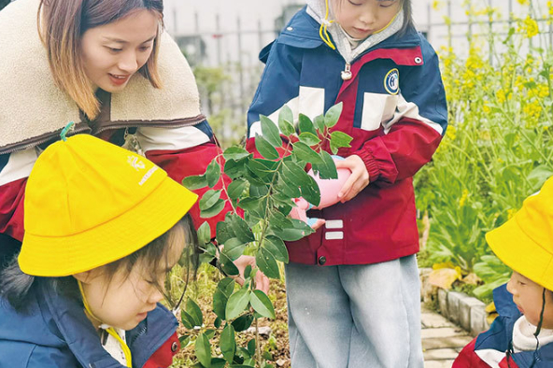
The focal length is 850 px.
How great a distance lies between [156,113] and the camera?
2246mm

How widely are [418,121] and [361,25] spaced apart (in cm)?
31

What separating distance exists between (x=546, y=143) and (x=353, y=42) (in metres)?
1.82

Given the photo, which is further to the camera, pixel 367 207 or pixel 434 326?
pixel 434 326

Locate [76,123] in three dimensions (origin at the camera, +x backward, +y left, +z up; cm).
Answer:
(-216, 52, 15)

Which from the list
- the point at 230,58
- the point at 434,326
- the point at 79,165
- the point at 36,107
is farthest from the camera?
the point at 230,58

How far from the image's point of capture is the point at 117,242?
145 centimetres

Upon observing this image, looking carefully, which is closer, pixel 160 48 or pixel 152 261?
pixel 152 261

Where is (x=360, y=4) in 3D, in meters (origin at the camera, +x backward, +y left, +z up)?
(-2.19, -0.21, 0.46)

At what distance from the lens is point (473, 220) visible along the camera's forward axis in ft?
12.9

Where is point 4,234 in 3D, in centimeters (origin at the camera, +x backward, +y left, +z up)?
(-245, 79, -15)

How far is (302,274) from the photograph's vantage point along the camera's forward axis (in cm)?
242

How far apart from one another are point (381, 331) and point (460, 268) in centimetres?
174

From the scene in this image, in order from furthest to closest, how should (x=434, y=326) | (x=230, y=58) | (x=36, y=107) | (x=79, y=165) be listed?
(x=230, y=58)
(x=434, y=326)
(x=36, y=107)
(x=79, y=165)

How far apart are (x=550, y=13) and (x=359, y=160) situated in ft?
6.37

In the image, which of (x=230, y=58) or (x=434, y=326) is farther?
(x=230, y=58)

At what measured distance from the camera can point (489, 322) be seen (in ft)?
11.0

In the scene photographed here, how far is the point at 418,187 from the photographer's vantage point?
204 inches

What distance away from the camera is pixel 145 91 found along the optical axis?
2.23m

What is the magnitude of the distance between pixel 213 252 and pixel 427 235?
8.83ft

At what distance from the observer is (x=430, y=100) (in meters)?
2.36

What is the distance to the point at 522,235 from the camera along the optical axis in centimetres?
184

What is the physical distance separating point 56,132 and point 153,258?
2.28ft
